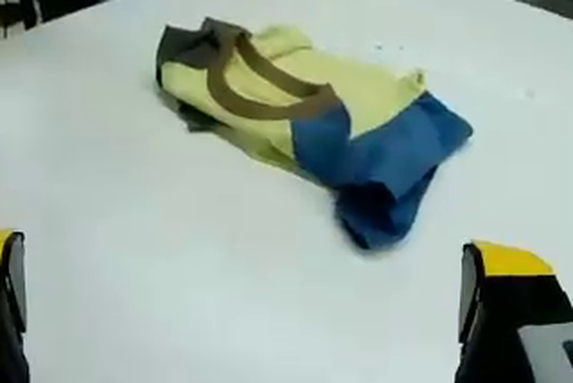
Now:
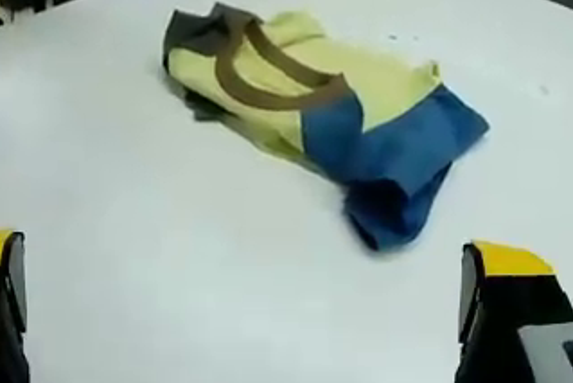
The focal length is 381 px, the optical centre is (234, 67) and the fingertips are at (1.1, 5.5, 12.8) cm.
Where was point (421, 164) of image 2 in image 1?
[407, 168]
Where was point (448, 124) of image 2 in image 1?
[433, 130]
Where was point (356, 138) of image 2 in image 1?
[344, 145]
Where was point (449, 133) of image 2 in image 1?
[435, 138]
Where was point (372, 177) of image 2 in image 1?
[361, 181]
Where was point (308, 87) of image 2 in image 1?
[297, 97]
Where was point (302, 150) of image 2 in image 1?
[293, 157]
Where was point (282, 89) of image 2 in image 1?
[272, 99]
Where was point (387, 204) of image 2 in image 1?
[375, 205]
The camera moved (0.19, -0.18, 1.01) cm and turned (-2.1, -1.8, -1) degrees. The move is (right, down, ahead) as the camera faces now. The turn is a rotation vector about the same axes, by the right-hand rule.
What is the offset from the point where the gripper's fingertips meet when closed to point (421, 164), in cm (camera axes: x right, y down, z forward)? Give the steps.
In image 1: (407, 168)
Lens distortion: too large to triangulate
Estimated depth ~ 23.9 cm
Right of the camera ~ 13.1 cm
Down from the camera ~ 6.8 cm
From the fingertips = (right, down, depth) - fingertips = (13.1, 6.8, 23.9) - (1.1, 5.5, 12.8) = (12.0, 1.3, 11.1) cm
Between the fingers? no
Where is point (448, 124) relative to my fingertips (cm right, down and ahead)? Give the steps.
In image 1: (433, 130)
Lens distortion: too large to triangulate
Estimated depth ~ 28.5 cm
Right of the camera ~ 18.2 cm
Down from the camera ~ 4.9 cm
From the fingertips = (right, down, depth) - fingertips = (18.2, 4.9, 28.5) - (1.1, 5.5, 12.8) = (17.1, -0.6, 15.7) cm
Between the fingers? no
